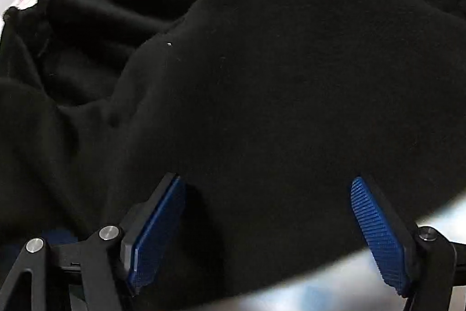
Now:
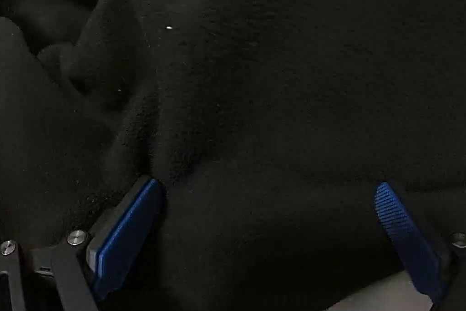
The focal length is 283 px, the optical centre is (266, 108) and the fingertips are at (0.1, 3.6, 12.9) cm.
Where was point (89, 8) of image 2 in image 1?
[113, 70]
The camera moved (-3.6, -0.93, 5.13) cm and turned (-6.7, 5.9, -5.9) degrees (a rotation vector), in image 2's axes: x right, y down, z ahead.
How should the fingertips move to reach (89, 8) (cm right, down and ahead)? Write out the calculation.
Match in image 1: (113, 70)
Lens distortion: too large to triangulate
Depth by eye: about 12.5 cm
Right of the camera: about -9.7 cm
Down from the camera: about -5.5 cm
From the fingertips = (right, down, depth) - fingertips = (-9.7, -5.5, 12.5) - (0.1, 3.6, 12.9) = (-9.8, -9.1, -0.4) cm
Between the fingers? no
